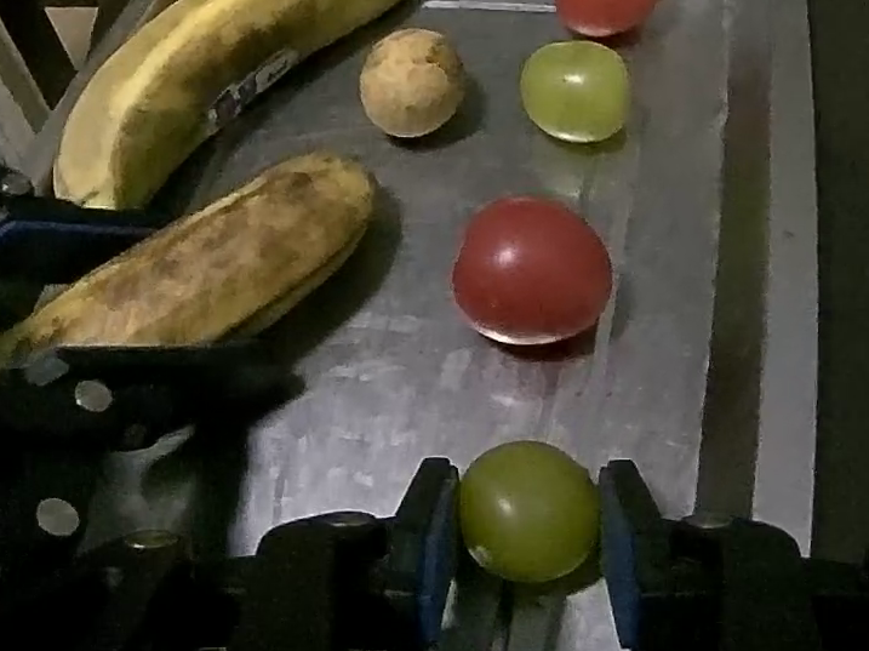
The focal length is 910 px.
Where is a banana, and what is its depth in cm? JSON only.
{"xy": [224, 40], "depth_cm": 22.5}
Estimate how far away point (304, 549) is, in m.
0.092
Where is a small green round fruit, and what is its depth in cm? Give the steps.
Pixel: (527, 504)
Endpoints: (529, 440), (529, 582)
Size in the image = 582 − 440 = 142 px
Actual size ≈ 2.3 cm
Depth = focal length × actual size ÷ size in the image = 910 × 2.3 ÷ 142 = 14.7 cm
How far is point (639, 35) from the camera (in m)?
0.255
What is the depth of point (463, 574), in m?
0.169
